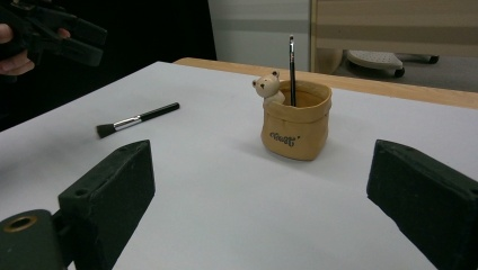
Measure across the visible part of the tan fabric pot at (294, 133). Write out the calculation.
Actual size ~ 9.8 cm
Opposite edges: (290, 158), (300, 81)
Size in pixels = sqrt((300 - 290)**2 + (158 - 81)**2) = 78 px
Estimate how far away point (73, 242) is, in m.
0.06
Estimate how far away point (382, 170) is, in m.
0.09
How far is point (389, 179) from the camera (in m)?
0.09
